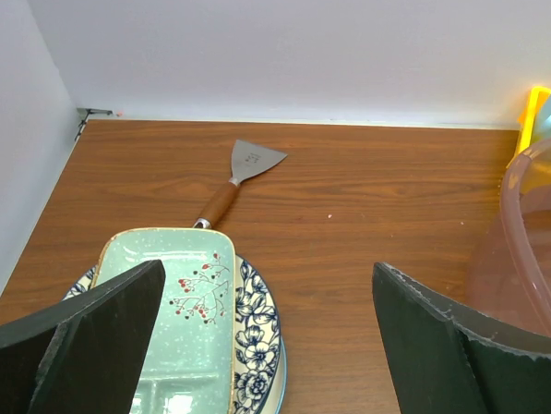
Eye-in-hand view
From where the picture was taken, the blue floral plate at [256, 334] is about 34.7 centimeters away.
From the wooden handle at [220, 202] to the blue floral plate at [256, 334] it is 19.6 centimeters.
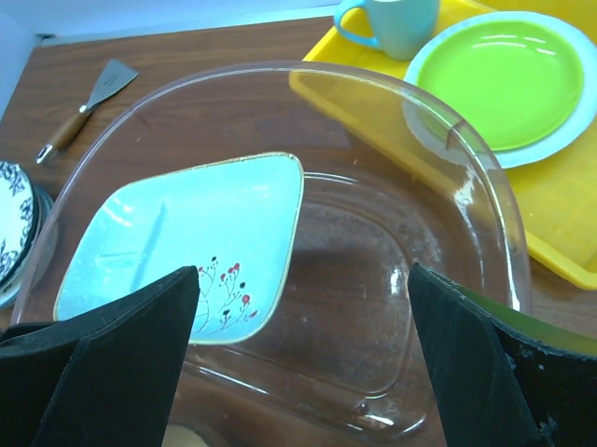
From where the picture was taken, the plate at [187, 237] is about 28.3 centimeters away.
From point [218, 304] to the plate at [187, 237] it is 7.1 centimeters.
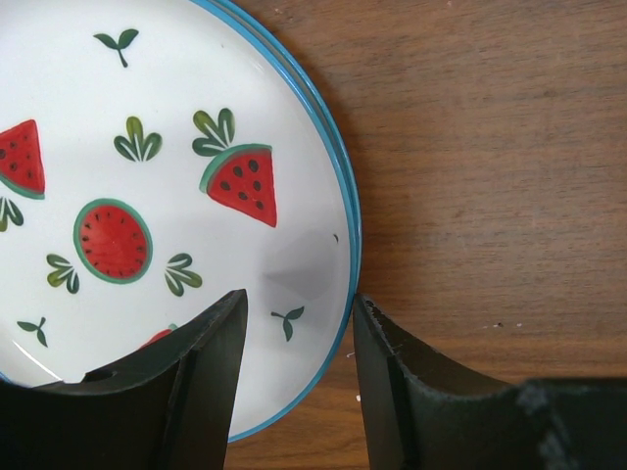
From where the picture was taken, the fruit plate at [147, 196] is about 16.3 centimeters away.
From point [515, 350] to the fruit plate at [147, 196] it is 17.8 centimeters.
